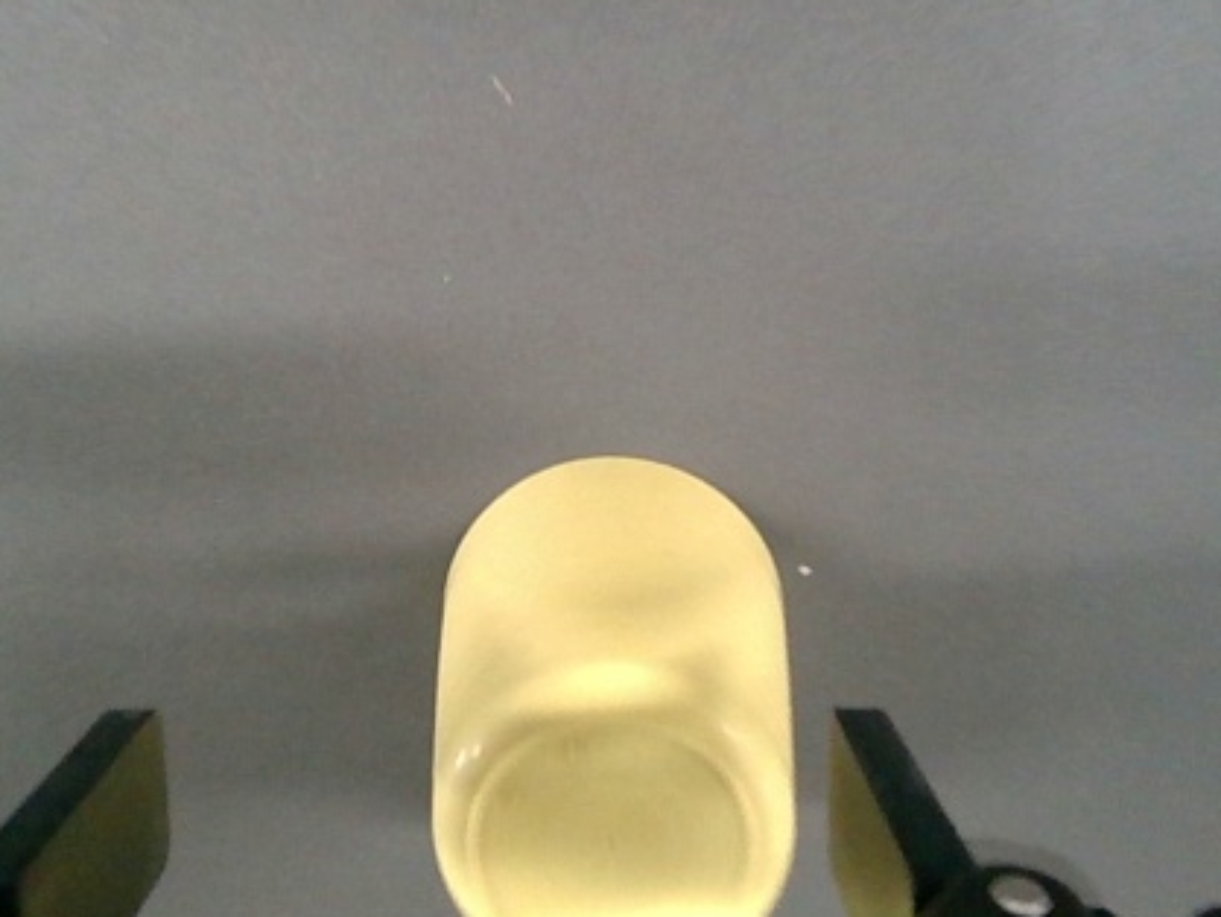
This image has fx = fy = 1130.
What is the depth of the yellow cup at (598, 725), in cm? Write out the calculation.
True size ~ 5.8 cm
Edge pixels: (436, 725), (790, 725)
Size in pixels = 790 - 436 = 354 px
Distance = focal length * true size / size in pixels = 1130 * 5.8 / 354 = 18.5 cm
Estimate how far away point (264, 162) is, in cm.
23.8
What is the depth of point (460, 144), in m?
0.236
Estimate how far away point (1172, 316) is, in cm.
23.9
